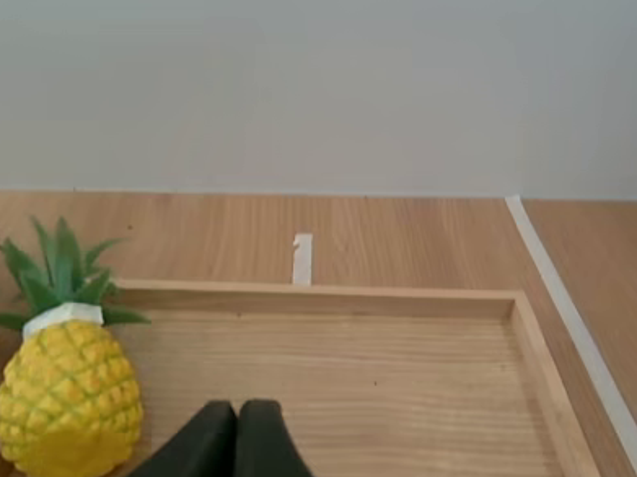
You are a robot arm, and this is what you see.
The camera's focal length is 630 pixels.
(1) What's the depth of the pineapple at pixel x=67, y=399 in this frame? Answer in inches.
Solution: It's roughly 9.4in from the lens.
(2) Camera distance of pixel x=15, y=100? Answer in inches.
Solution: 18.4in from the camera.
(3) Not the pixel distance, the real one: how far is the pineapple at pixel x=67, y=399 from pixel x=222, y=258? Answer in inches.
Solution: Straight line: 7.8in.
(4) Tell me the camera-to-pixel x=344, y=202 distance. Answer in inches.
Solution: About 19.5in.
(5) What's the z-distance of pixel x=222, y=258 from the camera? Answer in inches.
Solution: Roughly 16.9in.
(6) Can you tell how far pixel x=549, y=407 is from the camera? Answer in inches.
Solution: I'd estimate 11.7in.
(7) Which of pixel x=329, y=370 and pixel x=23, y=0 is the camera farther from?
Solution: Pixel x=23, y=0, it's more distant.
